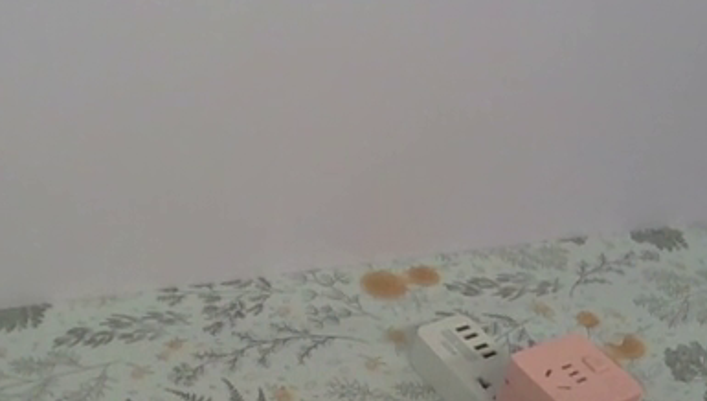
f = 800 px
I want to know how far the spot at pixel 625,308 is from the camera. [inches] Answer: Around 28.0 inches.
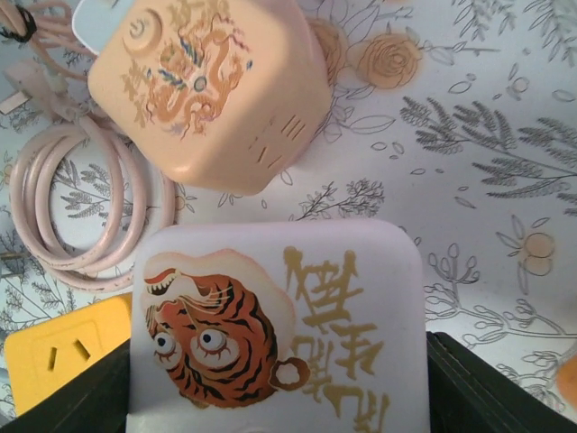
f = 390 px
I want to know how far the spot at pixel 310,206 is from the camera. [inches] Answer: Around 7.5 inches.
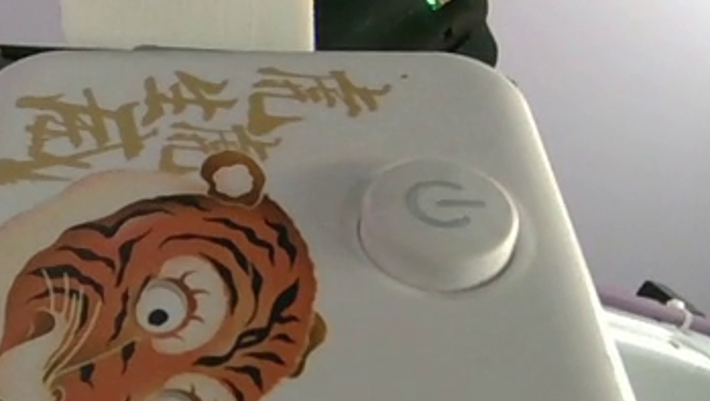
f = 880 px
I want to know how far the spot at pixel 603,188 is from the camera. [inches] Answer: Around 28.6 inches.
